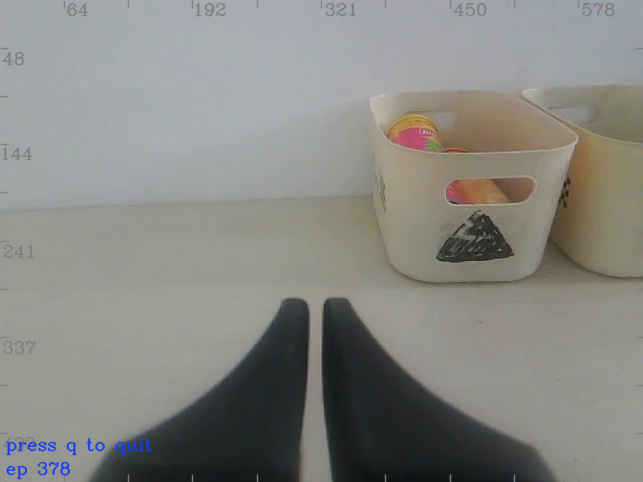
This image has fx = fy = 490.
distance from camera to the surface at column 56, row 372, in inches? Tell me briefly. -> Looks like 15.9 inches.
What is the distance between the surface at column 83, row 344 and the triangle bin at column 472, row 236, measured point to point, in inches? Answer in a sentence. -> That's roughly 14.1 inches.
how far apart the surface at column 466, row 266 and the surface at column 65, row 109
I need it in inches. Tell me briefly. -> Approximately 20.0 inches.
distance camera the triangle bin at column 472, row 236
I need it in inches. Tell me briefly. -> About 18.1 inches from the camera.
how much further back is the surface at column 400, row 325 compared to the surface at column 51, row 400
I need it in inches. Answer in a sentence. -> The gap is 2.7 inches.
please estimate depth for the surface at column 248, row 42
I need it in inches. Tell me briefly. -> Roughly 23.2 inches from the viewpoint.
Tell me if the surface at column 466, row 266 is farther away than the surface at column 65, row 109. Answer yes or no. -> no
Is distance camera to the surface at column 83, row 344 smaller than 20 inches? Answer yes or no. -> yes
